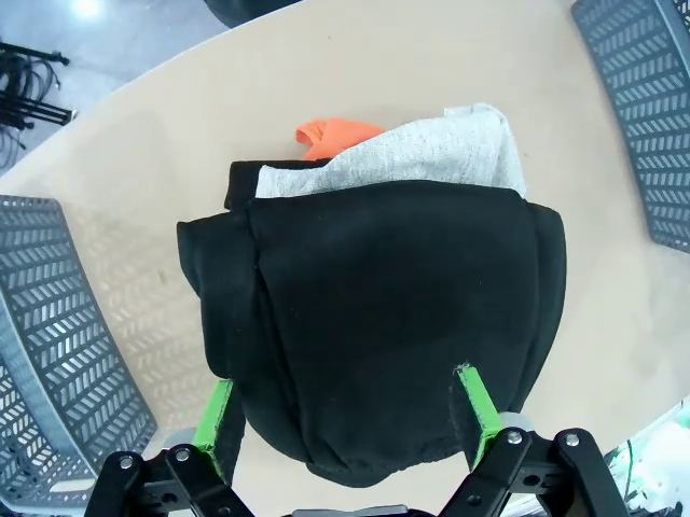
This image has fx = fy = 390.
Under 71mm from the camera, the black garment located at (388, 311)? no
Along the viewing direction, how far away is the point at (615, 89)? Answer in millimetres. Maybe 294mm.
Which is the more faraway one, the point at (397, 210) or the point at (192, 153)? The point at (192, 153) is further away.
